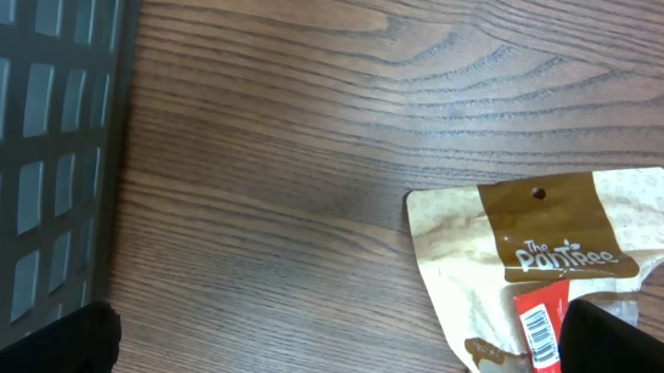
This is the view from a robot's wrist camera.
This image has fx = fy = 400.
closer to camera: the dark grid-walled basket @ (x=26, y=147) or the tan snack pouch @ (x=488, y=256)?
The dark grid-walled basket

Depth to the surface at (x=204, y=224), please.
25.2 cm

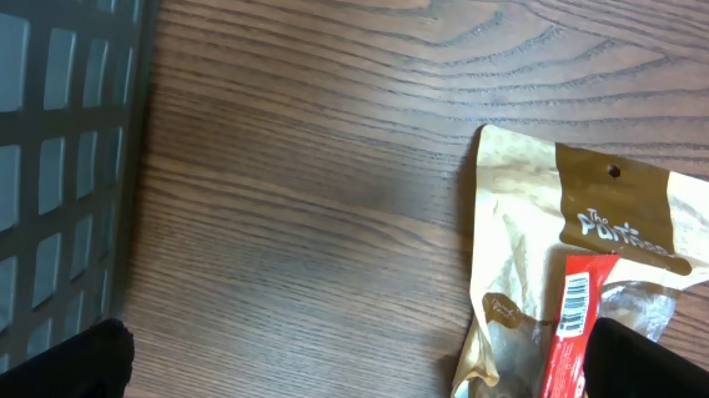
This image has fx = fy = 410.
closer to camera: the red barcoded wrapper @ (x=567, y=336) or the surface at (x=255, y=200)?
The red barcoded wrapper @ (x=567, y=336)

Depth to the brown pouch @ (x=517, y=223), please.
21.1 cm

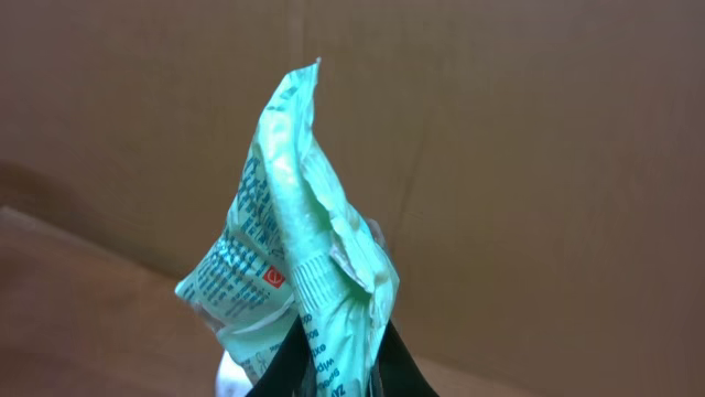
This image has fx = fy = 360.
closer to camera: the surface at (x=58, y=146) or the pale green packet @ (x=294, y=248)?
The pale green packet @ (x=294, y=248)

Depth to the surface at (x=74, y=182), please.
59.3 cm

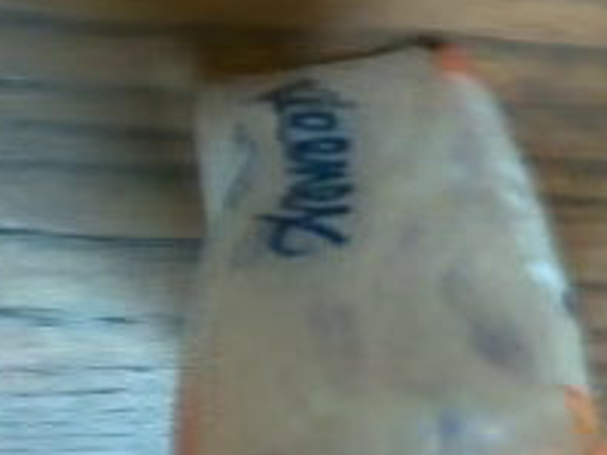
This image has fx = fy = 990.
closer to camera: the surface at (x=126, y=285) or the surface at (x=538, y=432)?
The surface at (x=538, y=432)

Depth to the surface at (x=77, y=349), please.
10.8 cm

